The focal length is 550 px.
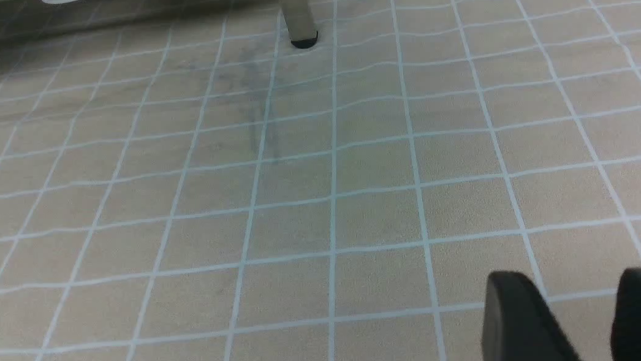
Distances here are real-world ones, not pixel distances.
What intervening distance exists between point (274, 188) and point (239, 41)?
17.3 cm

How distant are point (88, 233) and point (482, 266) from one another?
21.7cm

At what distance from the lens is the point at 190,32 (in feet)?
1.535

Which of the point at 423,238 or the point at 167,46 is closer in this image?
the point at 423,238

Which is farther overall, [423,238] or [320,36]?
[320,36]

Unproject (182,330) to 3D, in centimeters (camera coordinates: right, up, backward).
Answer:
(-6.4, -6.9, -26.0)

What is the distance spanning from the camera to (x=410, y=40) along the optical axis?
390 mm

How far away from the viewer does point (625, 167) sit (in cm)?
27.1

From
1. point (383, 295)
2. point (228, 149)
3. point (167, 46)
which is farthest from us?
point (167, 46)

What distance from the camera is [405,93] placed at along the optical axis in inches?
13.74

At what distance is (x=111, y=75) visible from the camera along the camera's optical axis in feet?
1.472

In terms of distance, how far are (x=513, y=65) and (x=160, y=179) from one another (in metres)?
0.230

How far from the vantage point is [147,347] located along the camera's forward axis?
0.846 ft

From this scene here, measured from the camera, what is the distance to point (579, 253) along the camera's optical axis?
24.4 centimetres

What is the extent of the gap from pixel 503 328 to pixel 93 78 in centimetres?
43.2

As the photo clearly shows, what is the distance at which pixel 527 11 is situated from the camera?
38.4cm

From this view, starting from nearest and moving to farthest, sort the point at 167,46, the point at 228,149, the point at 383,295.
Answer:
the point at 383,295
the point at 228,149
the point at 167,46

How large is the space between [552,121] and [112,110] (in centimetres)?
29.9

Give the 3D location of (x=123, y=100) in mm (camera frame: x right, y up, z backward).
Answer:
(-145, 59, -416)

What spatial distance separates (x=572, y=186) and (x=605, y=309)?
0.069 metres

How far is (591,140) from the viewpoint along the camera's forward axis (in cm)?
28.8

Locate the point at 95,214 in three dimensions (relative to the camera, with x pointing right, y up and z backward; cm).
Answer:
(-13.1, -2.0, -33.0)

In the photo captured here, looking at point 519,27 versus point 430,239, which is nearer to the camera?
point 430,239
